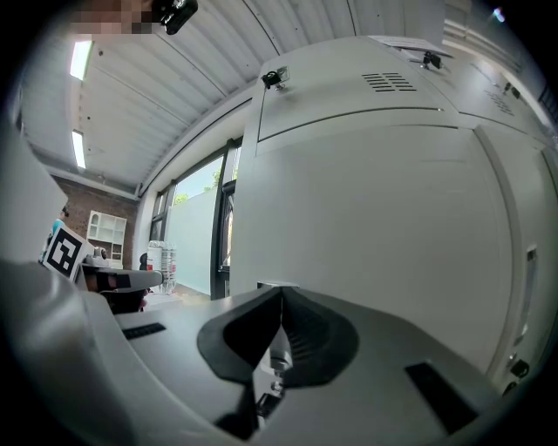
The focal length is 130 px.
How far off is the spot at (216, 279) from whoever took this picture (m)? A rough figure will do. 1.08
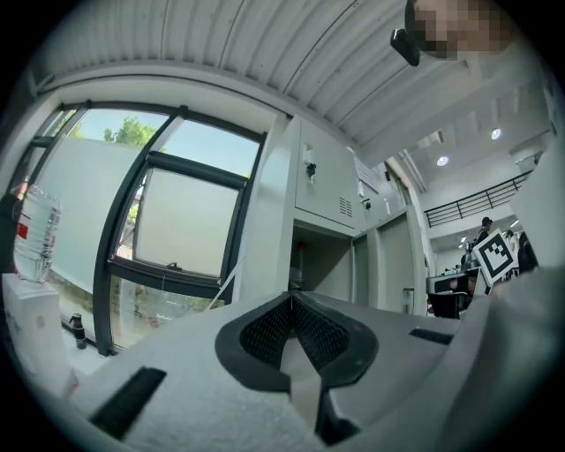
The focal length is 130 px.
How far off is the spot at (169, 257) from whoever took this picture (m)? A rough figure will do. 0.78
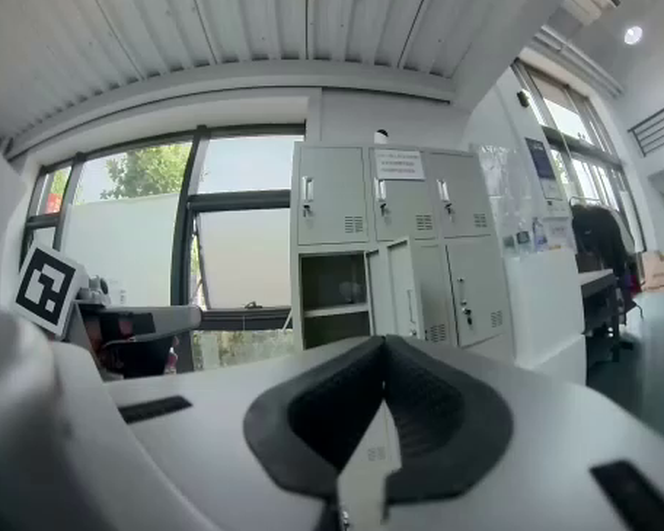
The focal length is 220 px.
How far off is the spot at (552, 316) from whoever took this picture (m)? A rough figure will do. 0.72
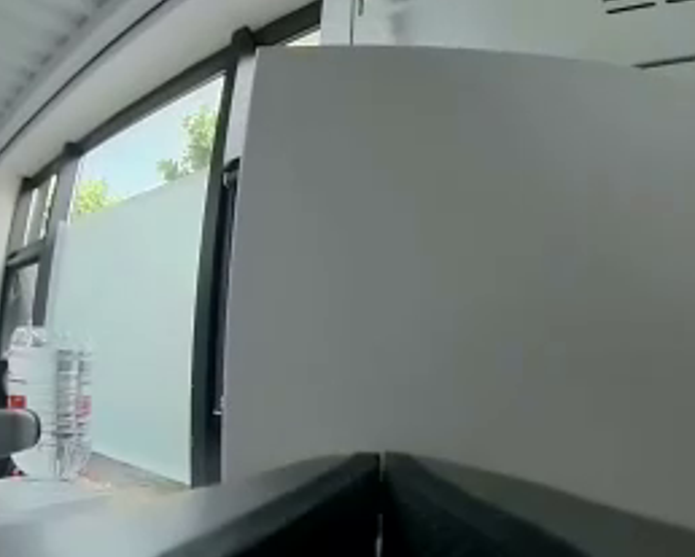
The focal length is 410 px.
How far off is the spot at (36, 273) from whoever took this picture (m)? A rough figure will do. 2.42
